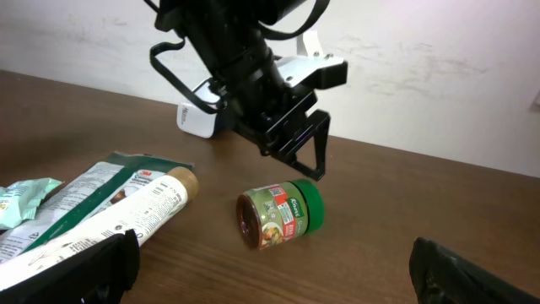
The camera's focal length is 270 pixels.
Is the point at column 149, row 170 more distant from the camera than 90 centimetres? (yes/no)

No.

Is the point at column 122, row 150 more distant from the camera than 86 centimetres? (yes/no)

No.

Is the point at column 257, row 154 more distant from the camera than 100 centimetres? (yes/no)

No.

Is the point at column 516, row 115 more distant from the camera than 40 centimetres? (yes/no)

Yes.

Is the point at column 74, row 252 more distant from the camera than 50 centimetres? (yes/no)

No.

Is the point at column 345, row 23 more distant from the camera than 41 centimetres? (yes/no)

Yes.

